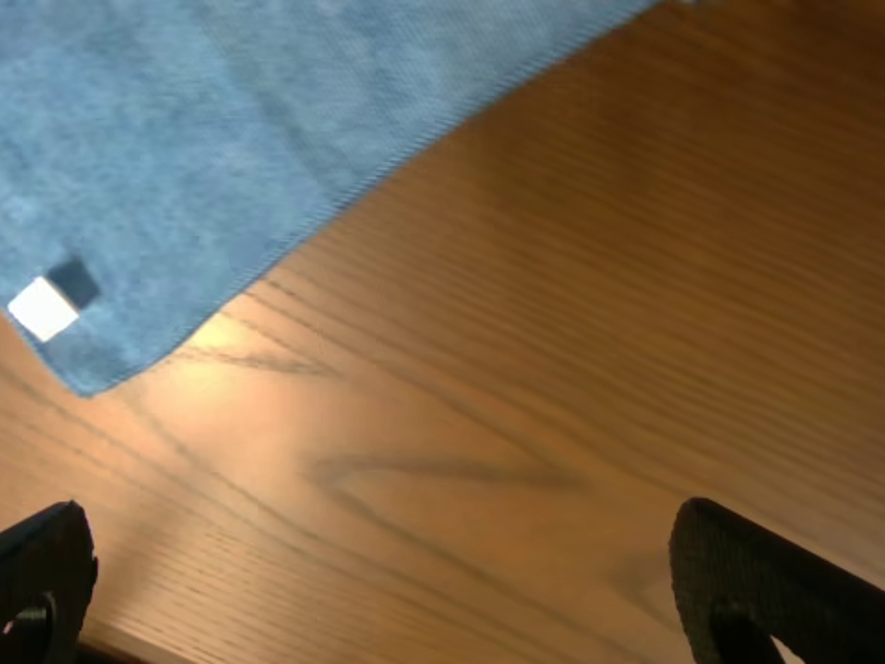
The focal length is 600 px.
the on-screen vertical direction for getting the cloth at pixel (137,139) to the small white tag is down
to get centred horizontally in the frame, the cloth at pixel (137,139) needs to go right.
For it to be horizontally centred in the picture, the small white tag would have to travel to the right.
